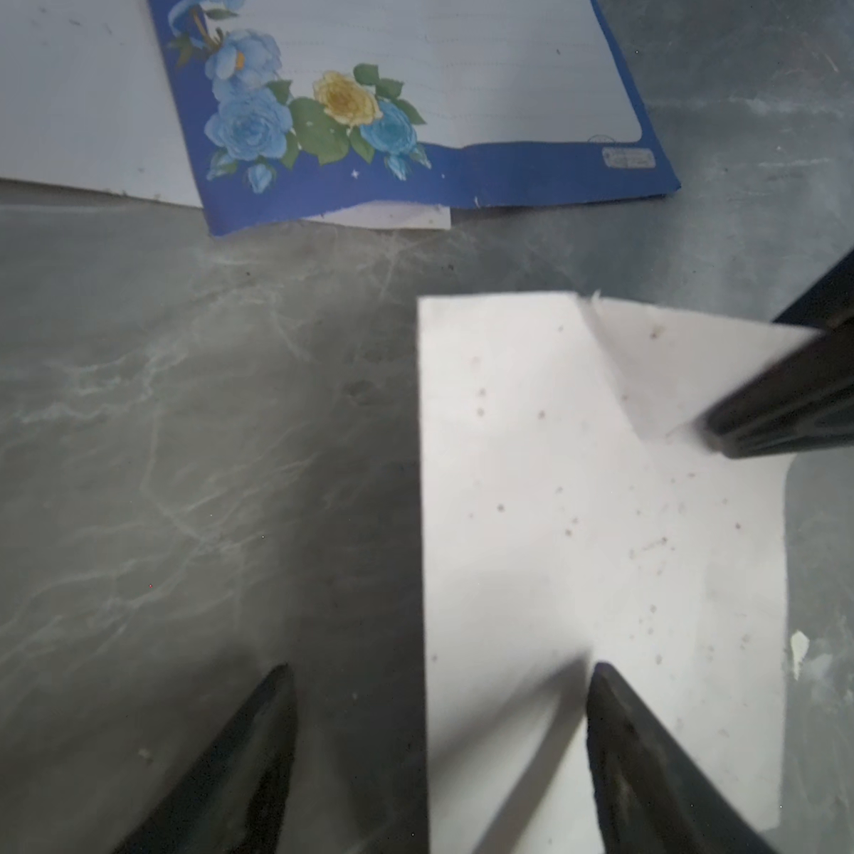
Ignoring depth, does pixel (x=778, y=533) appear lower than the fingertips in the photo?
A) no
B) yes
A) no

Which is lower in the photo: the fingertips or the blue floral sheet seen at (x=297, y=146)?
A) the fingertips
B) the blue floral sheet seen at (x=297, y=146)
A) the fingertips

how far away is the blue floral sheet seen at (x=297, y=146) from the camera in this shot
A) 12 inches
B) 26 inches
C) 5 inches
C) 5 inches

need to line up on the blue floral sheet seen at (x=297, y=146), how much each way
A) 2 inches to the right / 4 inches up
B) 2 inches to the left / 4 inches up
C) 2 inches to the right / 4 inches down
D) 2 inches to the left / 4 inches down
B) 2 inches to the left / 4 inches up

